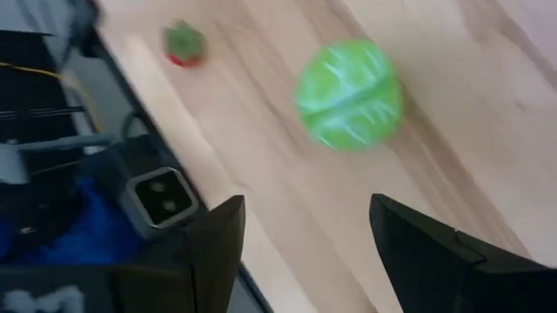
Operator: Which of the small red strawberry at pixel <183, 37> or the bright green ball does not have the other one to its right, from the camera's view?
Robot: The bright green ball.
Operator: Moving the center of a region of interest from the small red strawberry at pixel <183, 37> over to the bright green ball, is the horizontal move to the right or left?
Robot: Right.
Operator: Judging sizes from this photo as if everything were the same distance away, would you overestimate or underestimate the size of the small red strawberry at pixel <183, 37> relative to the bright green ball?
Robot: Underestimate.
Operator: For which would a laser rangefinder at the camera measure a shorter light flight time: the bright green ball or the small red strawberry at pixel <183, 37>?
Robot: The bright green ball.
